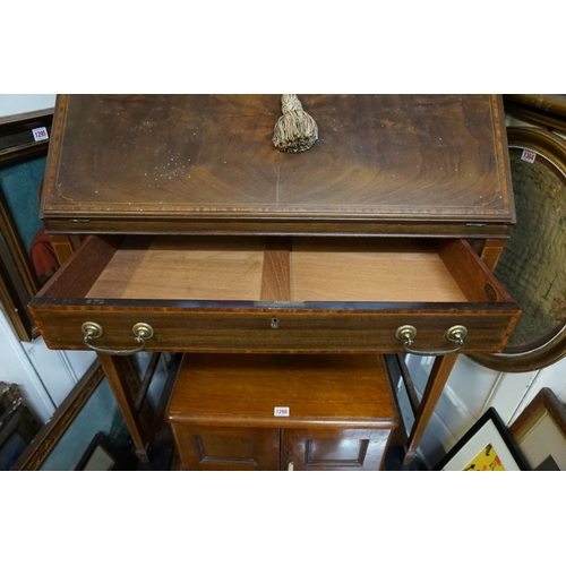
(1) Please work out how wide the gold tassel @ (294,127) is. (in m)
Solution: About 0.065 meters, judging by the image.
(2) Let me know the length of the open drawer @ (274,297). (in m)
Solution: around 0.749 meters
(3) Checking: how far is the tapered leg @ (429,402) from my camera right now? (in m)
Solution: Somewhere near 0.904 meters.
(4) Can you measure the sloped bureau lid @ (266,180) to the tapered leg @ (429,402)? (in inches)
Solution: It's about 19.8 inches.
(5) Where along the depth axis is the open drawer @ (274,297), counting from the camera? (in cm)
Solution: Approximately 77.1 centimeters.
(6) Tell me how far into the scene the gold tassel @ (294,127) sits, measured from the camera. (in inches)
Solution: Around 30.4 inches.
